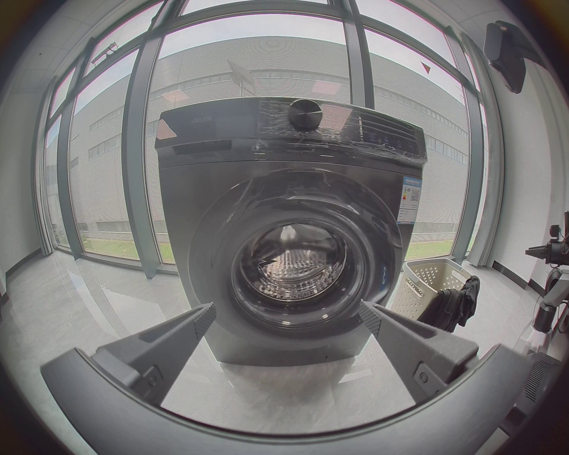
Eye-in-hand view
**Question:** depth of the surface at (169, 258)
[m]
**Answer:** Roughly 1.03 m

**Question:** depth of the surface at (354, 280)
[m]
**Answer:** Roughly 0.34 m

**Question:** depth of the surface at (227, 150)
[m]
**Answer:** Roughly 0.24 m

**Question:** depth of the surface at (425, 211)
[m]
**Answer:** Roughly 1.00 m

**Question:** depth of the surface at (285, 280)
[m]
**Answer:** Roughly 0.41 m

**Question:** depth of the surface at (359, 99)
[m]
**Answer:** Roughly 0.66 m

